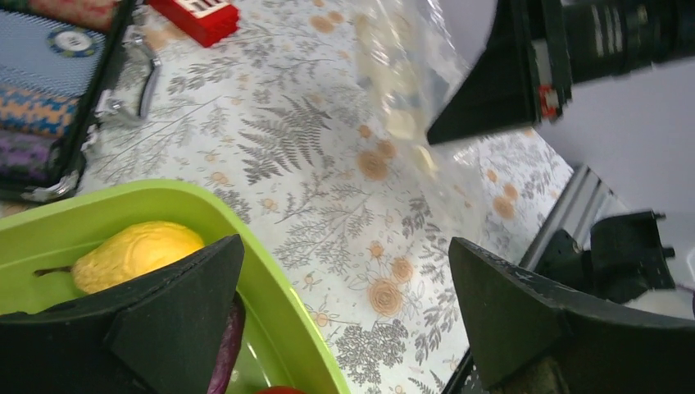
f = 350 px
The camera sees the spot at (102, 199) at a depth of 24.5 cm.
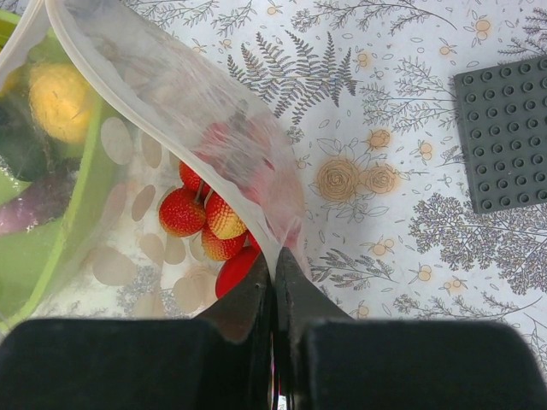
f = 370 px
The camera sees the spot at (468, 269) at a depth of 33.9 cm.
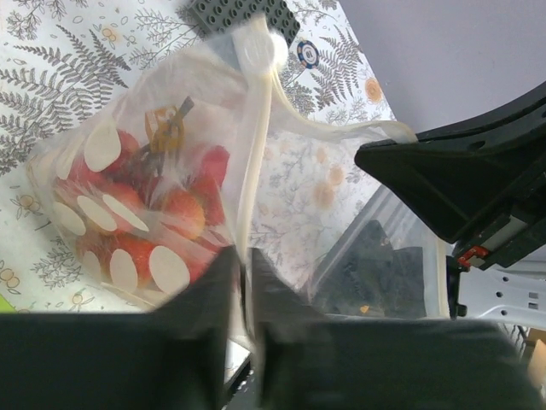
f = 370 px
The camera sees the spot at (473, 225) at a depth of 21.1 cm.
